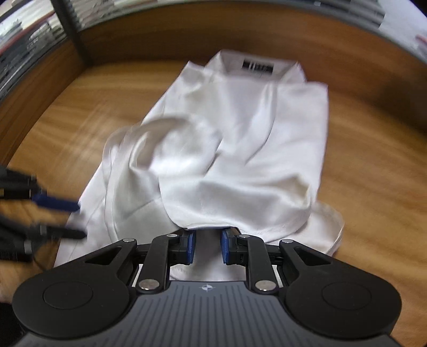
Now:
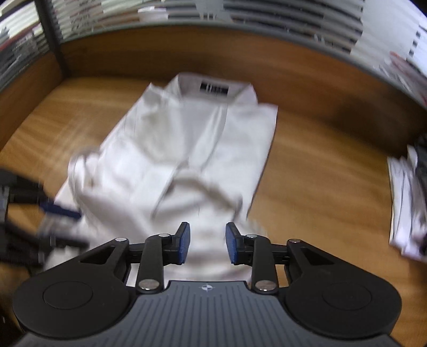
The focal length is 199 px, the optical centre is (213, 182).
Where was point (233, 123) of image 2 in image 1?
[285, 101]
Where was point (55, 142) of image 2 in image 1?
[81, 129]
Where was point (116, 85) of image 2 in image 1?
[147, 67]
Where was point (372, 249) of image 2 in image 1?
[425, 231]
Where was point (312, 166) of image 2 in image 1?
[368, 146]
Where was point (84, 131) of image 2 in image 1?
[115, 115]
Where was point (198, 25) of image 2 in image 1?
[240, 0]
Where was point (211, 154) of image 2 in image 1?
[269, 132]
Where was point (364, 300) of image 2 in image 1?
on the gripper
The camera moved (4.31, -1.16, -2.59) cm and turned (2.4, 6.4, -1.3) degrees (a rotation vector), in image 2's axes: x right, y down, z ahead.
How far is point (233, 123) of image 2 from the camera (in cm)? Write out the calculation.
Match in image 1: (285, 101)
Lens distortion: too large to triangulate
Estimated depth: about 27.3 cm
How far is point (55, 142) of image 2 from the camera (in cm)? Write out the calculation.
Match in image 1: (81, 129)
Lens distortion: too large to triangulate
Estimated depth: about 28.6 cm
